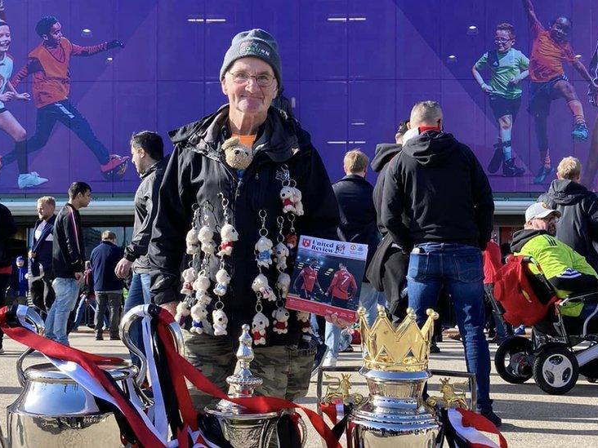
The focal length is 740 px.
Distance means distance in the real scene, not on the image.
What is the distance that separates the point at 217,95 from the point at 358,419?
27.9 meters

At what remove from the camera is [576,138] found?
29.7m

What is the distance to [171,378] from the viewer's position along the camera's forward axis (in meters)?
2.22

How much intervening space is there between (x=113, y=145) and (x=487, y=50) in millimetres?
15298

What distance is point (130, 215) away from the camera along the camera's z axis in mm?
28376

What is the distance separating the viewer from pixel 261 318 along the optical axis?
8.51 ft

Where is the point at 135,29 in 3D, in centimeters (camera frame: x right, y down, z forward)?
(-660, -783, 2978)

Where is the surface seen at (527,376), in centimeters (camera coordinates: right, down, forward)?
(192, 128, 631)

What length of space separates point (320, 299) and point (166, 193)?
76 cm

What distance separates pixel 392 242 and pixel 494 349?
16.7 ft

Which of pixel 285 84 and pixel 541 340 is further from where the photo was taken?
pixel 285 84

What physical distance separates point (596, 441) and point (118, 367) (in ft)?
9.98

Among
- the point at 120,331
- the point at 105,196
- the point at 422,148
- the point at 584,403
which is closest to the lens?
the point at 120,331

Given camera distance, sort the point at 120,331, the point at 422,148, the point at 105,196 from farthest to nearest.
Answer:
the point at 105,196 > the point at 422,148 > the point at 120,331

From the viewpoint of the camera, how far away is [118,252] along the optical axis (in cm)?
1189

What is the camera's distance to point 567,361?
18.8ft

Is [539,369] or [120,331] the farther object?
[539,369]

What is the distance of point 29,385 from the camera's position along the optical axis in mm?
2060

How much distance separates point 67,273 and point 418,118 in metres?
4.32

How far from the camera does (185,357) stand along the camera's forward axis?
7.79 ft

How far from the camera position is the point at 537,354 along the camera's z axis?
229 inches

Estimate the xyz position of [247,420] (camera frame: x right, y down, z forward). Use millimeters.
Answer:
(-145, 558, 2108)
